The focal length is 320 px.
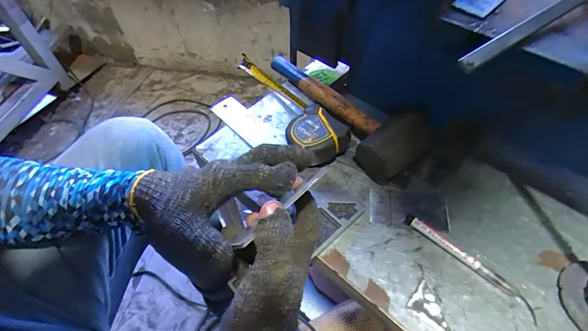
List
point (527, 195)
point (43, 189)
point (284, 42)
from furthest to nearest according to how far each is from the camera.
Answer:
point (284, 42)
point (527, 195)
point (43, 189)

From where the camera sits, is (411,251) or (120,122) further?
(120,122)

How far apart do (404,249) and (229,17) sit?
3.460 ft

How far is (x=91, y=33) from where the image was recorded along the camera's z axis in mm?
1354

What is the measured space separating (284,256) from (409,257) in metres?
0.20

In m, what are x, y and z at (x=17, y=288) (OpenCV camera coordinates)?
(-0.304, 0.135, 0.356)

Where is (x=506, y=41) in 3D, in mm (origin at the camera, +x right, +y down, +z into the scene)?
(204, -119, 310)

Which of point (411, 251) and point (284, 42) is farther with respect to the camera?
point (284, 42)

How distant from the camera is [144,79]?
1346 mm

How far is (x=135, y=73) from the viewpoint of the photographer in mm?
1368

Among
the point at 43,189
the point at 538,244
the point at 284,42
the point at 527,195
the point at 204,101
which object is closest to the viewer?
the point at 43,189

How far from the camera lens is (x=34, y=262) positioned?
0.37m

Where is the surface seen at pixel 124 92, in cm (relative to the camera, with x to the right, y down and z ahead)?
(-69.2, -29.9, 132.1)

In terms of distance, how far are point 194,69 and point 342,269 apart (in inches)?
48.85

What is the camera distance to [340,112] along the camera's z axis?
0.48m

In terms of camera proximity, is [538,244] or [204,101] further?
[204,101]

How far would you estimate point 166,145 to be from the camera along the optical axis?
49.5 cm

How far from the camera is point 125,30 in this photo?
49.58 inches

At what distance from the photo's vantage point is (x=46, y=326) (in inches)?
13.43

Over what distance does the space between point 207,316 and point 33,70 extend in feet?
3.30

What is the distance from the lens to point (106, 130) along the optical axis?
1.439 feet

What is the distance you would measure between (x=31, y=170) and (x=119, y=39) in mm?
1165

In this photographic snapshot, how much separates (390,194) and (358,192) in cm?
4.3
